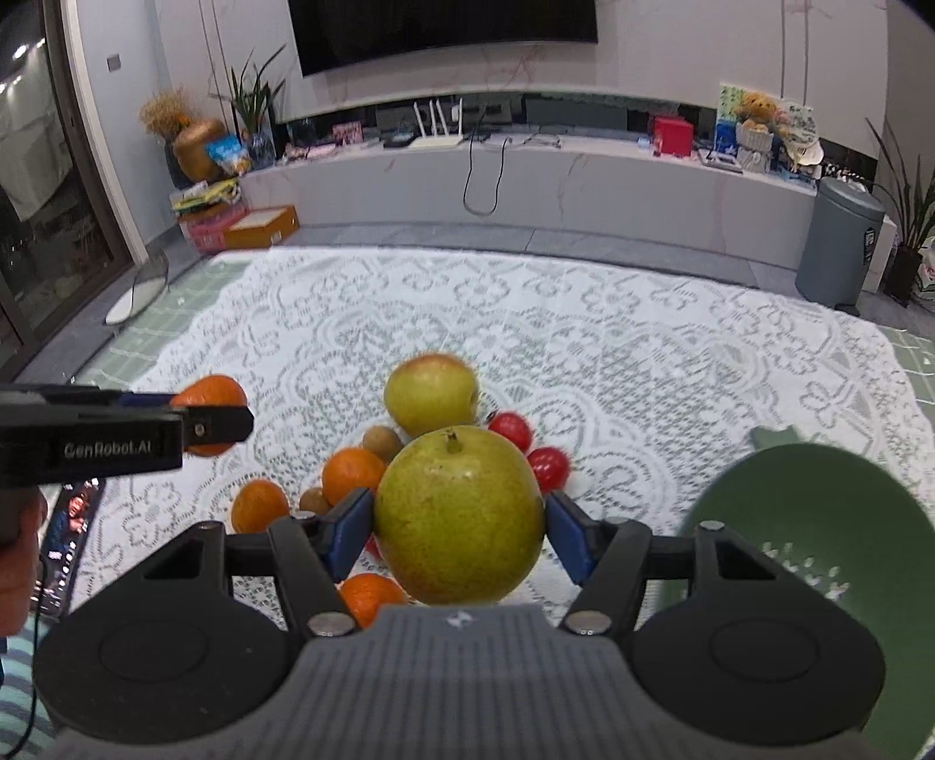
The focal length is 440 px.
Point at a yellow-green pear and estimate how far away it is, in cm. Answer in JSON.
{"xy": [459, 515], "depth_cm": 11.6}
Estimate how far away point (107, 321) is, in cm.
112.2
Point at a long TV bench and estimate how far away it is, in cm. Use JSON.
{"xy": [526, 181], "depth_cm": 140.1}
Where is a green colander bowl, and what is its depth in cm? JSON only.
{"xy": [819, 561], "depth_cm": 19.6}
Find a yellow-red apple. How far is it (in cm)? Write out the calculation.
Location: (430, 393)
Opposite edges: (384, 404), (478, 381)
Span in the image = √((478 - 384)² + (404 - 381)²) = 97 px
Actual span ≈ 6.7 cm
Depth = focal length × actual span / span in the image = 440 × 6.7 / 97 = 30.4 cm
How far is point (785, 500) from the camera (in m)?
0.197
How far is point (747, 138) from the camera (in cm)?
109.4
